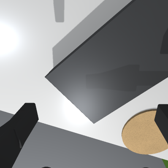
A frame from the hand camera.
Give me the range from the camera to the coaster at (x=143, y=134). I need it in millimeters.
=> That's 221 millimetres.
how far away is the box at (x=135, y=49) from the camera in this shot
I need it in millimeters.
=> The camera is 132 millimetres from the box at (x=135, y=49).
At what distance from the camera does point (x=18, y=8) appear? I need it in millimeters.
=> Point (x=18, y=8) sits about 160 millimetres away.
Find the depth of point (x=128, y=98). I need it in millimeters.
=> It's 159 millimetres away.
